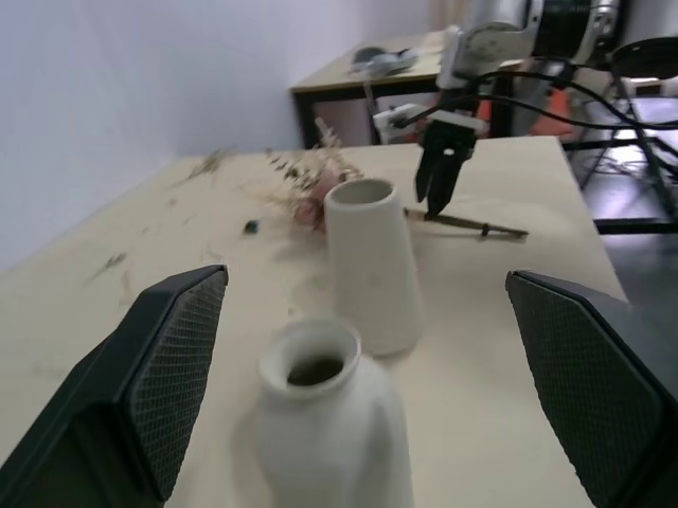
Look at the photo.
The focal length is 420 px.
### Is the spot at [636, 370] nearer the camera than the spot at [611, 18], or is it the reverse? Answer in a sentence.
Comparing the spot at [636, 370] and the spot at [611, 18], the smaller distance from the camera belongs to the spot at [636, 370].

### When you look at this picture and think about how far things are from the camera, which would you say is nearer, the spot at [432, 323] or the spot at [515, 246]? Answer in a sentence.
Out of the spot at [432, 323] and the spot at [515, 246], closest to the camera is the spot at [432, 323].

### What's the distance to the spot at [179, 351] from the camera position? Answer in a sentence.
The distance between the lens and the spot at [179, 351] is 7.3 cm.

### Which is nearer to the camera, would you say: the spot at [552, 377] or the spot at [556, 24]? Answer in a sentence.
In the comparison between the spot at [552, 377] and the spot at [556, 24], the closer to the camera is the spot at [552, 377].

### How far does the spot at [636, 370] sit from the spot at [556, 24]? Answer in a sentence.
The estimated distance from the spot at [636, 370] to the spot at [556, 24] is 37.9 cm.

